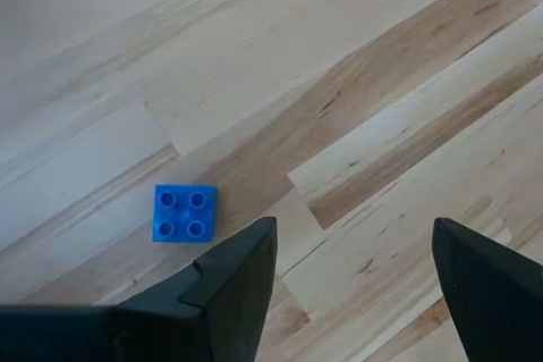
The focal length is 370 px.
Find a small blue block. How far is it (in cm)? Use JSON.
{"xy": [185, 203], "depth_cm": 20.2}
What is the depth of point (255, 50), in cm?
22.9
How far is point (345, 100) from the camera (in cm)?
24.1
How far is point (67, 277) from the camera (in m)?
0.205
